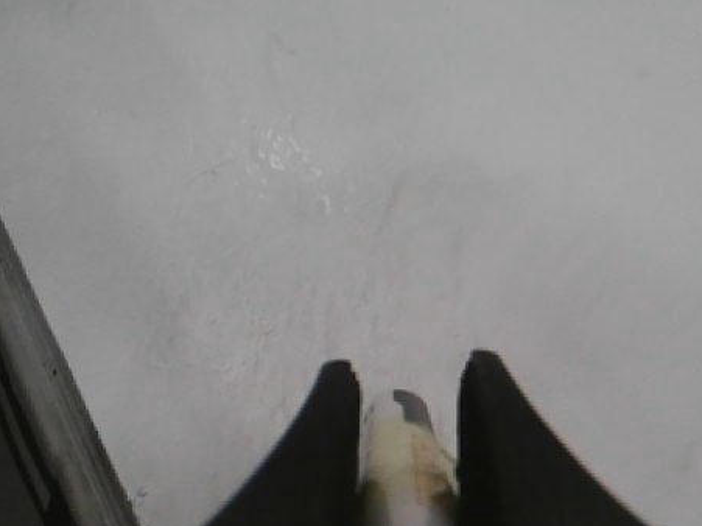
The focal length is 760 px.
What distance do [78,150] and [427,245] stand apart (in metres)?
0.18

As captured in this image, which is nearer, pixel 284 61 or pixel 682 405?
pixel 682 405

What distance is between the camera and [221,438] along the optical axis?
11.39 inches

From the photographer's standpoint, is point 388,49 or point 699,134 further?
point 388,49

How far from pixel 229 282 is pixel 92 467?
0.09m

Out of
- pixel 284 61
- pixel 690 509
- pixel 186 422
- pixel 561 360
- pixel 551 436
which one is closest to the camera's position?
pixel 551 436

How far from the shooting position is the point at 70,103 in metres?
0.37

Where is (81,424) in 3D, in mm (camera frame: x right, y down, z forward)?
(-104, 62, 312)

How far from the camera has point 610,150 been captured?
262 mm

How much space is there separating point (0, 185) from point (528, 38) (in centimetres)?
25.3

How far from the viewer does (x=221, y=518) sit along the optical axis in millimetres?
76

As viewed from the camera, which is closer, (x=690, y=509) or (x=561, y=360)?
(x=690, y=509)

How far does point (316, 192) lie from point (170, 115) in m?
0.09

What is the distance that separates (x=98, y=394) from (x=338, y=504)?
0.847 ft

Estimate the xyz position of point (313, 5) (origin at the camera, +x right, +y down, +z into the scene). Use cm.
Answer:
(-1.7, -11.5, 33.5)

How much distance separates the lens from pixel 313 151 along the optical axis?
12.26 inches

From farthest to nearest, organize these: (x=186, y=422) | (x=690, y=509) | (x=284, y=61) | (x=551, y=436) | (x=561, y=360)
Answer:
(x=284, y=61)
(x=186, y=422)
(x=561, y=360)
(x=690, y=509)
(x=551, y=436)

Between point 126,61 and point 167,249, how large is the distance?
10.6 centimetres

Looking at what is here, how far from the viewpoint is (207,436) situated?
0.29m

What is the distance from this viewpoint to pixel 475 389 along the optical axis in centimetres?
10.2

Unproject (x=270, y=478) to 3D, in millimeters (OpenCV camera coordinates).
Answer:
(-8, 22, 83)

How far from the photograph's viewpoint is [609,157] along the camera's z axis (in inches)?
10.28

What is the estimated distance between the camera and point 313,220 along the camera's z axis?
0.991 ft
